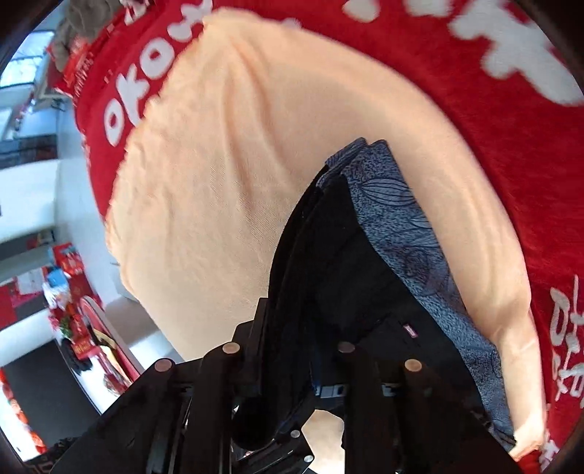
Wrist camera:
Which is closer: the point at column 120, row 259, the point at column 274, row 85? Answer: The point at column 274, row 85.
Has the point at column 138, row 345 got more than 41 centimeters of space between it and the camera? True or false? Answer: True.
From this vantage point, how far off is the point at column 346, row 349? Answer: About 8.0 centimeters.
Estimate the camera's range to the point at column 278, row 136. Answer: About 18.1 centimeters.
